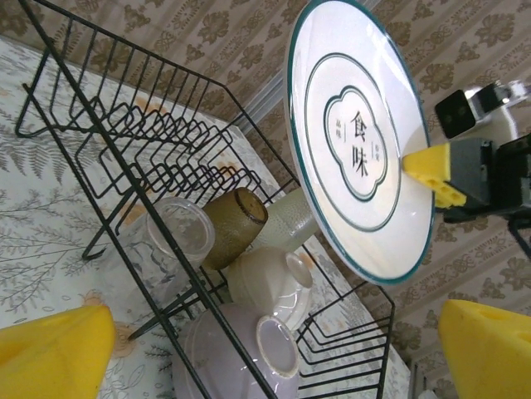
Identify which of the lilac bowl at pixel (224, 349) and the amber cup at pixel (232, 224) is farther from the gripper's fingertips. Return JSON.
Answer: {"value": "amber cup"}
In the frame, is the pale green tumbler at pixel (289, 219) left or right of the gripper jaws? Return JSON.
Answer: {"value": "right"}
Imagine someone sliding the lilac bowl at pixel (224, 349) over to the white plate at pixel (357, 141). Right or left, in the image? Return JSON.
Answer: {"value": "right"}
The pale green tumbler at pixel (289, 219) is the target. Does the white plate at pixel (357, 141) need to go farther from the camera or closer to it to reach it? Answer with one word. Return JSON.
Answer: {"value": "farther"}
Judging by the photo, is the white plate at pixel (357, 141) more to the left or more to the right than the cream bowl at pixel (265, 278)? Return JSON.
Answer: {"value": "right"}
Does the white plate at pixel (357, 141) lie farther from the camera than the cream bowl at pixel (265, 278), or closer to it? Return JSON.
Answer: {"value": "closer"}
